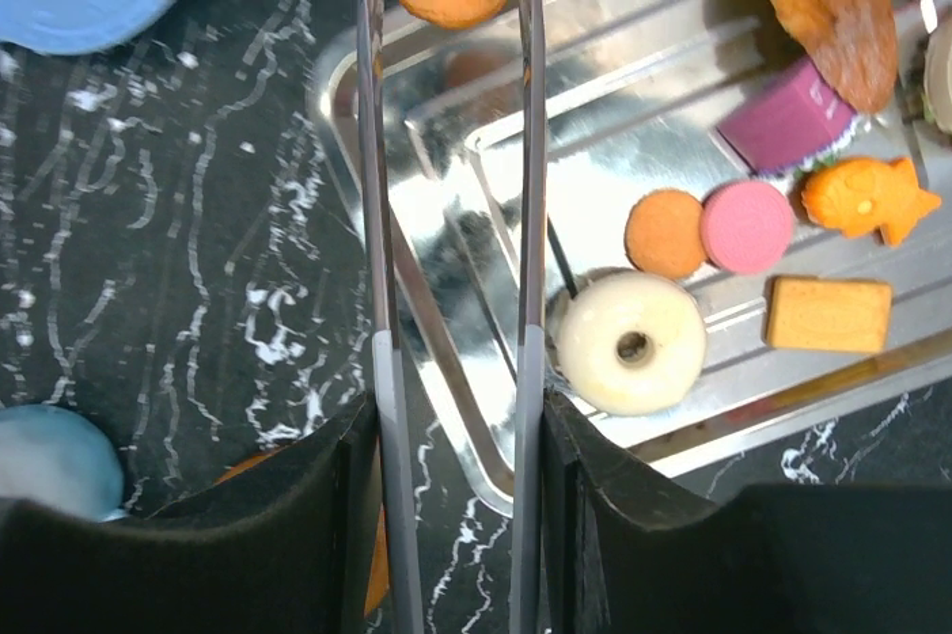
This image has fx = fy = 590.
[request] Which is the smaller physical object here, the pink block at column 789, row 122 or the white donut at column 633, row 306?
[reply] The pink block.
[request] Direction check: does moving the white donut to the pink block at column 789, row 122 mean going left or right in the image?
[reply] Right.
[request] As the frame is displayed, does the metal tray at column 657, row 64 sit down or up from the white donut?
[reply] Up.
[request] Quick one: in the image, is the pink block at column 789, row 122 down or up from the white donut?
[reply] Up.
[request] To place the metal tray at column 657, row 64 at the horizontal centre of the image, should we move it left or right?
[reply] Left.
